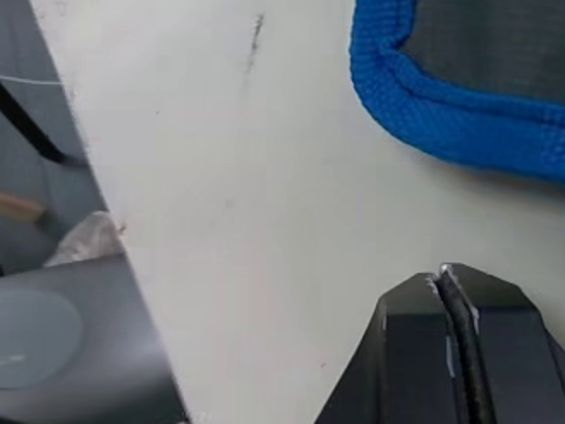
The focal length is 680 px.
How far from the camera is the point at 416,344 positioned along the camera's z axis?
0.229ft

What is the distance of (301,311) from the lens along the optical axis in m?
0.113

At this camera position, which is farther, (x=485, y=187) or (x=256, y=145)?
(x=256, y=145)

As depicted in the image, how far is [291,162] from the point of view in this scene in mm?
125

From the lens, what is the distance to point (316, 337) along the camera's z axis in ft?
0.359

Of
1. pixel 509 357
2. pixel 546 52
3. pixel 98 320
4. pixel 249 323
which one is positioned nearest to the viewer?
pixel 509 357

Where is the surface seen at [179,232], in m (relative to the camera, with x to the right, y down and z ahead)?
(-0.019, 0.004, 0.132)

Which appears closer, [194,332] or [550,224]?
[550,224]

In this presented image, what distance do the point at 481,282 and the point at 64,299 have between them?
268 millimetres

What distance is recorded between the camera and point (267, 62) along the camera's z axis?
13.7 cm

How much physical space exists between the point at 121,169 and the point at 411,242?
6.8cm

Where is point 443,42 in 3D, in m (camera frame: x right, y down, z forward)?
(0.024, -0.026, 0.100)

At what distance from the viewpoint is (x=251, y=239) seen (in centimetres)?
12.3

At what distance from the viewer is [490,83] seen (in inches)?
3.69

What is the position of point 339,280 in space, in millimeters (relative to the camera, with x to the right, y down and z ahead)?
(10, 12, 111)

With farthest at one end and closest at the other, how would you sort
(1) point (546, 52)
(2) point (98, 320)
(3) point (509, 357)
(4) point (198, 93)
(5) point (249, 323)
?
(2) point (98, 320)
(4) point (198, 93)
(5) point (249, 323)
(1) point (546, 52)
(3) point (509, 357)

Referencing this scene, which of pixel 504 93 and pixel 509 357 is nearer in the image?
pixel 509 357

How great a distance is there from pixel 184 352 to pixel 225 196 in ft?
0.098

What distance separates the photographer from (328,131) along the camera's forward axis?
124mm

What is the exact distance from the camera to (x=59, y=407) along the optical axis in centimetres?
29.9

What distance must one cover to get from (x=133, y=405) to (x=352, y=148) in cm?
23.7
